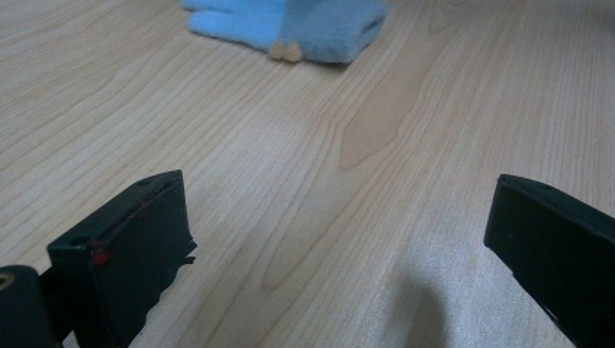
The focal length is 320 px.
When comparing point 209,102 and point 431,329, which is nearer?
point 431,329

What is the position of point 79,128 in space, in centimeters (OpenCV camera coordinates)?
(-10.5, -2.1, 14.3)

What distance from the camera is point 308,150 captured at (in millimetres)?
142

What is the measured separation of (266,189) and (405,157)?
0.210 feet

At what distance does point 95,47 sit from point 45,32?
3.5 cm

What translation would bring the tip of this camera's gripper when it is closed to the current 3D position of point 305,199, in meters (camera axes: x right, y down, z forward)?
(-0.010, 0.003, 0.014)

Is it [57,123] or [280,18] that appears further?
[280,18]

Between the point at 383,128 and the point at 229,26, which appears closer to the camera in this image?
the point at 383,128

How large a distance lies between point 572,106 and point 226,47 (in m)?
0.194

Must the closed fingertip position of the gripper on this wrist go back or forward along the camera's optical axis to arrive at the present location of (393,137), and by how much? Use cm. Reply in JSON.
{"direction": "forward", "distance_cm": 3.5}

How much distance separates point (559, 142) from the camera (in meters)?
0.152

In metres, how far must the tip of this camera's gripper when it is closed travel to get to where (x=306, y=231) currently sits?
0.018

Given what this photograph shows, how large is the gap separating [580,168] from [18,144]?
252 millimetres

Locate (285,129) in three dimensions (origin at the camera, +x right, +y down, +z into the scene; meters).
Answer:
(-0.011, -0.021, 0.148)

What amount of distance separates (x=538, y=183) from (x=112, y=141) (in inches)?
6.24

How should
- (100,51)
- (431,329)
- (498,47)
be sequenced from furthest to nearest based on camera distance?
(498,47) > (100,51) > (431,329)

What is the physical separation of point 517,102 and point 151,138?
18.6 centimetres

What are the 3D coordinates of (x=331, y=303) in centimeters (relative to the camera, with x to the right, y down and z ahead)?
(0.8, 4.3, 10.4)

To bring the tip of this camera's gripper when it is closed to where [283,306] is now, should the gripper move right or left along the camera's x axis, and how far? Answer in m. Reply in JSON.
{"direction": "left", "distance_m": 0.017}

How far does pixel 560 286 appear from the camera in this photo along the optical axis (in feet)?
0.221

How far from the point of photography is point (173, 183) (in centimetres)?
7.7

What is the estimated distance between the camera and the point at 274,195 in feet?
0.418

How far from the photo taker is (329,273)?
0.110 meters

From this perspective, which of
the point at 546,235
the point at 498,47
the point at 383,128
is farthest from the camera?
the point at 498,47

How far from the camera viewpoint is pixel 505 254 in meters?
0.083

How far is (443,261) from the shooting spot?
0.376 ft

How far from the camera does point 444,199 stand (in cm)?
13.0
